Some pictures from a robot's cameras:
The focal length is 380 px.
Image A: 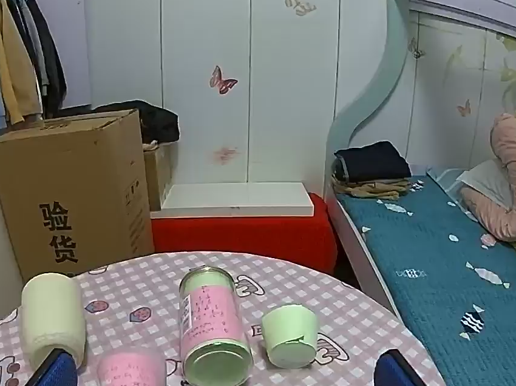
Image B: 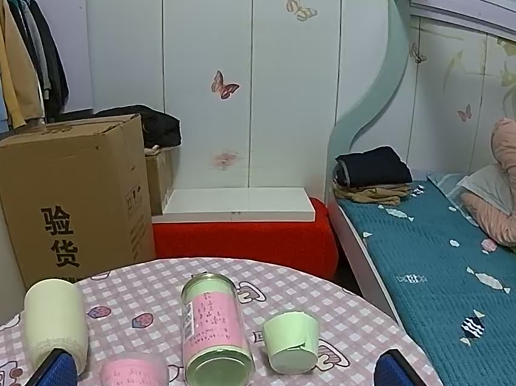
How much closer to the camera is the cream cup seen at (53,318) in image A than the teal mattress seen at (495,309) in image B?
487 mm
